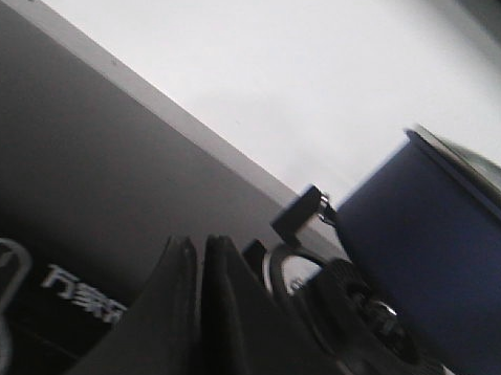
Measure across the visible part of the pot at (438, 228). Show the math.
Physical size ≈ 12.6 cm
Edges: (437, 138), (437, 357)
Apparent size = 357 - 138 = 219 px
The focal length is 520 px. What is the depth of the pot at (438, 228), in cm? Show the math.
Distance from the camera = focal length * physical size / apparent size = 520 * 12.6 / 219 = 29.9 cm
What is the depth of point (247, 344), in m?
0.064
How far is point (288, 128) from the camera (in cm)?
60.0
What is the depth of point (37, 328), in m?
0.210
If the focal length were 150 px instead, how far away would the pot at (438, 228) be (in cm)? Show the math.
Distance from the camera = focal length * physical size / apparent size = 150 * 12.6 / 219 = 8.6 cm
